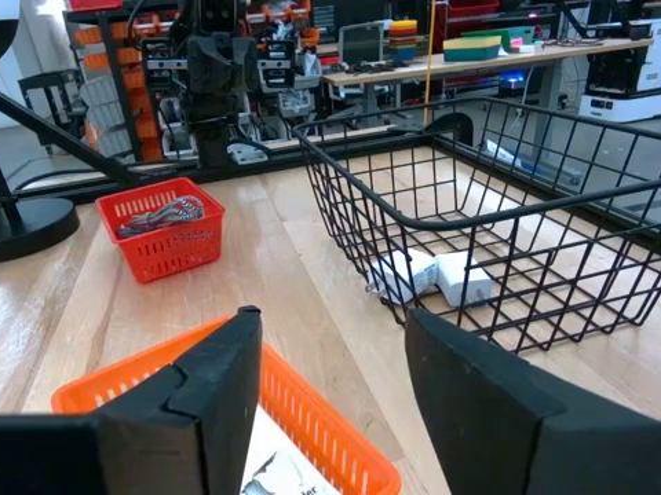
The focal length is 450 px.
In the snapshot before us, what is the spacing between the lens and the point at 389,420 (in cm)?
27.3

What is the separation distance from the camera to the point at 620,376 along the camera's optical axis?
297 mm

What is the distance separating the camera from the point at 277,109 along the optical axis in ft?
7.34

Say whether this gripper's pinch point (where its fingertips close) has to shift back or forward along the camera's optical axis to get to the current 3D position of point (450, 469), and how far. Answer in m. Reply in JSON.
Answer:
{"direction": "back", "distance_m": 0.025}

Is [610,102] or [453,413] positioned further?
[610,102]

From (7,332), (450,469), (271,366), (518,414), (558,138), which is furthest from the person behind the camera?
(558,138)

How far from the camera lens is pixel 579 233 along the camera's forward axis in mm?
451

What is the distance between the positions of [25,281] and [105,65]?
2.53 m

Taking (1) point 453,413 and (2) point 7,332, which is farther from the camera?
(2) point 7,332

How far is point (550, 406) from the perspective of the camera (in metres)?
0.06

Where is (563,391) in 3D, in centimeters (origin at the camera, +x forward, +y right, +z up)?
(6.8, 3.4, -2.1)

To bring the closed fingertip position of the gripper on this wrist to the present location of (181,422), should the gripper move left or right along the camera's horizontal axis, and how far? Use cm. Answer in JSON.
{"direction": "left", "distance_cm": 1.9}

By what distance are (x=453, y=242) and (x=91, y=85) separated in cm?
280.7

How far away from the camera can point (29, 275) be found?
0.47m

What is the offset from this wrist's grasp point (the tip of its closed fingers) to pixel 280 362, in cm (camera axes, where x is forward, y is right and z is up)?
(12.9, -2.8, -4.3)

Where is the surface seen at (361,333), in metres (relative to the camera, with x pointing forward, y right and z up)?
(0.347, 0.023, -0.066)

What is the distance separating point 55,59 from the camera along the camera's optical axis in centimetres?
395.9

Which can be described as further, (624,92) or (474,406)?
(624,92)

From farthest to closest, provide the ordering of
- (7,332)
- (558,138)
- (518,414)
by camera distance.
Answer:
(558,138), (7,332), (518,414)

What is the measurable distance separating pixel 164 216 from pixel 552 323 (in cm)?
34.2

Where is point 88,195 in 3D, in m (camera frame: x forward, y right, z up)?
(0.660, -0.376, 0.080)

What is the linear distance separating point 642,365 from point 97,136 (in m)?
3.01

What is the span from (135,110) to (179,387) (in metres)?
2.79

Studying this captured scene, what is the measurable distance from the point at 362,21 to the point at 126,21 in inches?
82.32

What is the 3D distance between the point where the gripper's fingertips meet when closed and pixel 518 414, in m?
0.05

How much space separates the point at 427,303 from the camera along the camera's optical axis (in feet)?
1.23

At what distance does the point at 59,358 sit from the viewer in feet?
1.10
